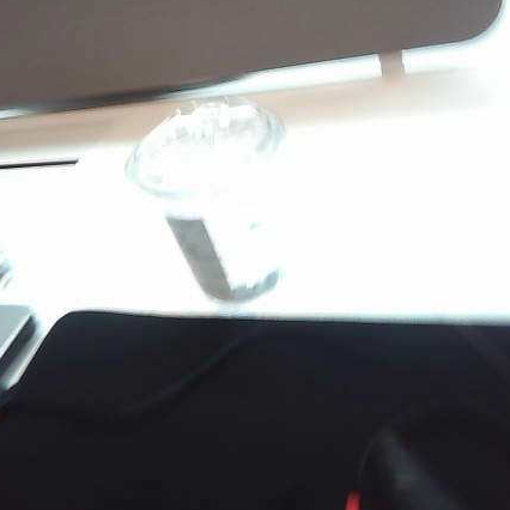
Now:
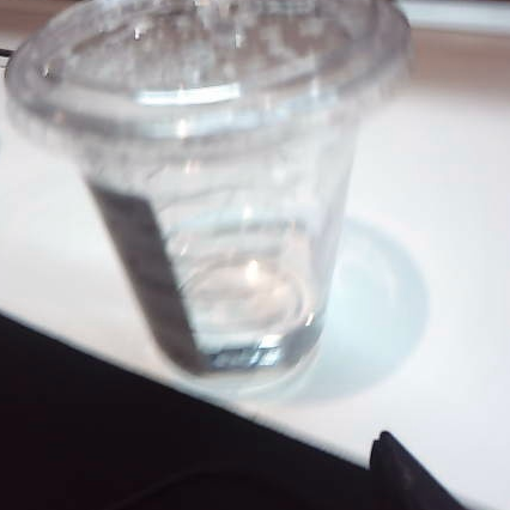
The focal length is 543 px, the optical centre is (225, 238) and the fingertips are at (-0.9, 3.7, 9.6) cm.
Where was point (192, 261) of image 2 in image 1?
[222, 242]
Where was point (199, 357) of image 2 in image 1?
[231, 291]
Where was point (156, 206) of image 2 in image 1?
[204, 220]
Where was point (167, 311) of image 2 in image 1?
[213, 270]
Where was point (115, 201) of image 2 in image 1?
[183, 223]
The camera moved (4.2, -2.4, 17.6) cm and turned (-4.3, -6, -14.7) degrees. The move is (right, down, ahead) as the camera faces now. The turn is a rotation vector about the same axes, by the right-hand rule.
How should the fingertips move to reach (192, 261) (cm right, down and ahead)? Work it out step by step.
Same point in image 1: (222, 242)
Lens distortion: small
With the camera's turn undone = (222, 242) rotated by (4.3, 6, 14.7) degrees = (283, 208)
Disparity in x = 283 - 192 = 91 px
Pixels from centre = 283 - 225 = 58 px
Depth = (focal length * move right - pixels from centre * move ahead) / disparity = (543 * 4.2 - 58 * 17.6) / 91 = (2280.6 - 1020.8) / 91 = 1259.8 / 91 = 13.8 cm
Right of the camera = (x - centre x) * depth / focal length = (192 - 225) * 13.8 / 543 = -0.8 cm
Down from the camera = (y - centre y) * depth / focal length = (261 - 238) * 13.8 / 543 = 0.6 cm
Offset = (right, down, depth) - fingertips = (-0.8, 0.6, 13.8) - (-0.9, 3.7, 9.6) = (0.1, -3.1, 4.2) cm
Between the fingers? no
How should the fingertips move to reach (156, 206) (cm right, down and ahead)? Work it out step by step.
Same point in image 1: (204, 220)
Lens distortion: small
With the camera's turn undone = (204, 220) rotated by (4.3, 6, 14.7) degrees = (271, 182)
Disparity in x = 271 - 156 = 115 px
Pixels from centre = 271 - 225 = 46 px
Depth = (focal length * move right - pixels from centre * move ahead) / disparity = (543 * 4.2 - 46 * 17.6) / 115 = (2280.6 - 809.6) / 115 = 1471 / 115 = 12.8 cm
Right of the camera = (x - centre x) * depth / focal length = (156 - 225) * 12.8 / 543 = -1.6 cm
Down from the camera = (y - centre y) * depth / focal length = (206 - 238) * 12.8 / 543 = -0.8 cm
Offset = (right, down, depth) - fingertips = (-1.6, -0.8, 12.8) - (-0.9, 3.7, 9.6) = (-0.7, -4.5, 3.2) cm
Between the fingers? no
